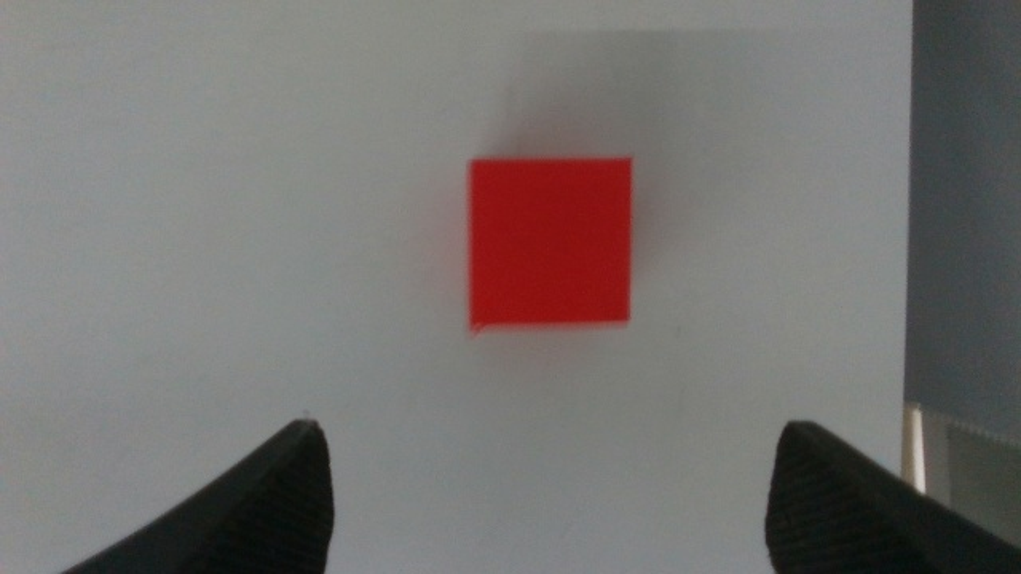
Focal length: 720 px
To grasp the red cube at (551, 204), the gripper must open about 0.047 metres.
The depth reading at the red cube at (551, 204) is 0.214 metres.
